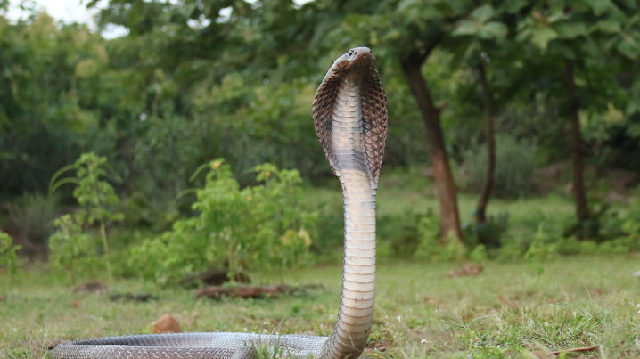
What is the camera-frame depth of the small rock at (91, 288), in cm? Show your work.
Opposite edges: (73, 288), (106, 286)
True size across the view ≈ 35.0 cm
Apparent size = √((106 - 73)² + (288 - 286)²) = 33 px
Focal length ≈ 720 px
Depth = focal length · true size / apparent size = 720 · 35.0 / 33 = 763.6 cm
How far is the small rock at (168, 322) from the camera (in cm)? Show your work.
Opposite edges: (152, 328), (181, 327)
True size across the view ≈ 18.7 cm
Apparent size = √((181 - 152)² + (328 - 327)²) = 29 px
Depth = focal length · true size / apparent size = 720 · 18.7 / 29 = 464.3 cm
